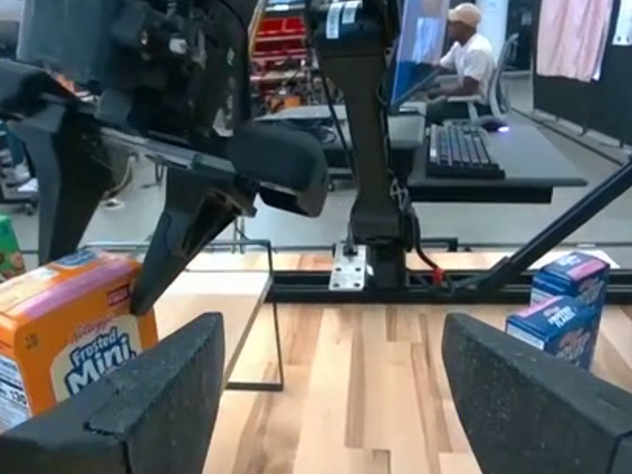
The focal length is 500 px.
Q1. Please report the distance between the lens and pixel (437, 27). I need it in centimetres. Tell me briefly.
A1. 115.2 centimetres from the camera.

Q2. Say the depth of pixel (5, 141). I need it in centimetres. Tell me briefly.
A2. Looks like 403.4 centimetres.

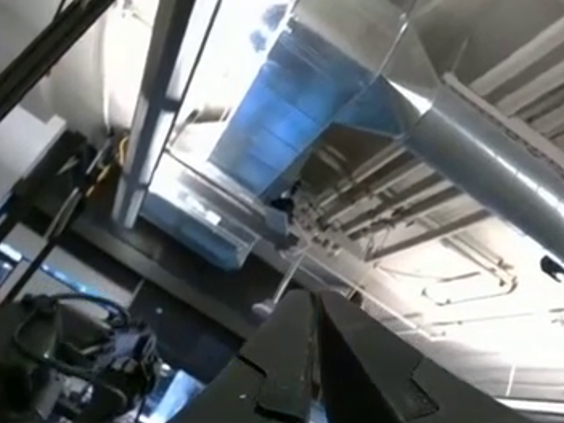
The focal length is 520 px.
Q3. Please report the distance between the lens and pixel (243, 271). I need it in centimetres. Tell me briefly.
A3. 454.6 centimetres from the camera.

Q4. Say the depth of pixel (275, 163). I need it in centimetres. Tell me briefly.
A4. Looks like 310.4 centimetres.

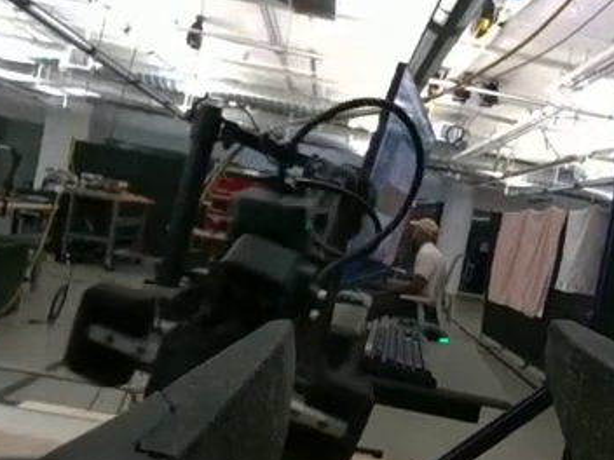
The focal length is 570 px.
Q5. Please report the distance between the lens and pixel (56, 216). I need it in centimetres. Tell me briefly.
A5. 556.8 centimetres from the camera.

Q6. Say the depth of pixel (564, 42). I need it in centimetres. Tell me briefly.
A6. Looks like 427.5 centimetres.

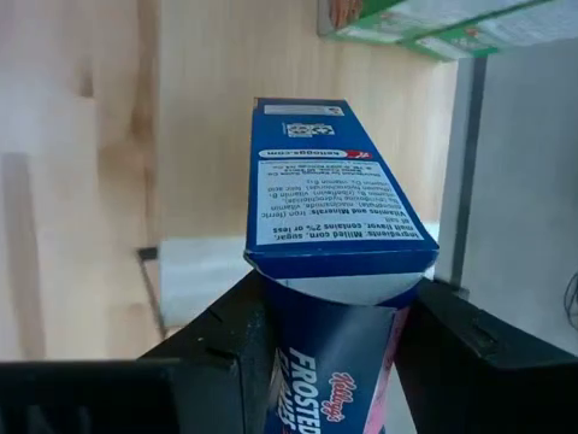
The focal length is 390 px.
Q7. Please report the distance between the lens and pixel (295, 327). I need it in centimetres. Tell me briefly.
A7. 8.3 centimetres from the camera.

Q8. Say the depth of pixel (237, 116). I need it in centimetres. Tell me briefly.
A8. Looks like 21.0 centimetres.

